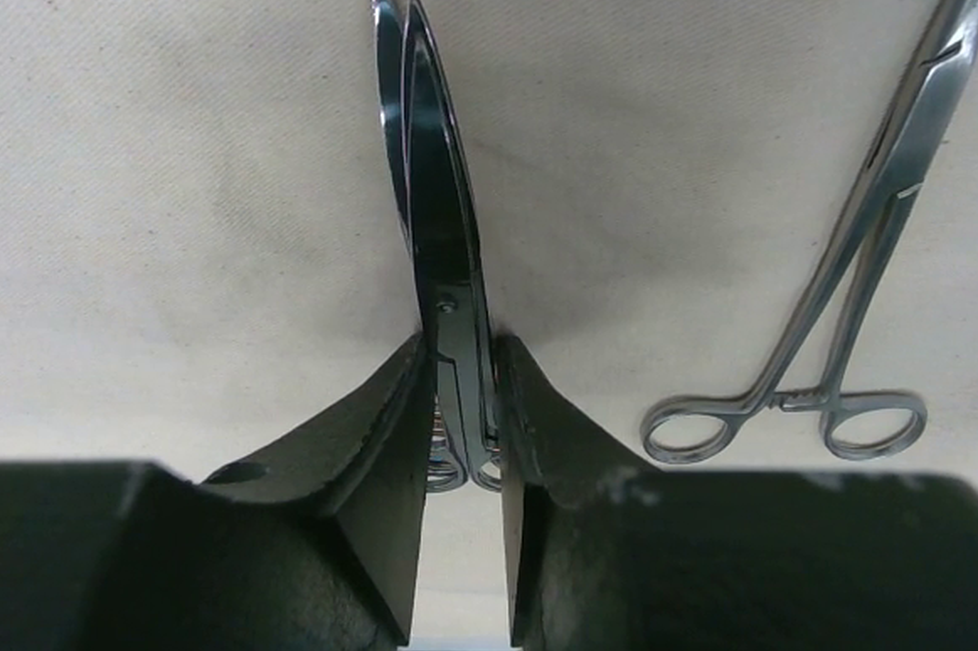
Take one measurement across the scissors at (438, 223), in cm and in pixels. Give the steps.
Physical span ≈ 1.3 cm
Endpoints: (403, 228), (475, 219)
Span in the image = √((475 − 403)² + (228 − 219)²) = 73 px
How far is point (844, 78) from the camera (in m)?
0.097
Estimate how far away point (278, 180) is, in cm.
11.4
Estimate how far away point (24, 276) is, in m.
0.133
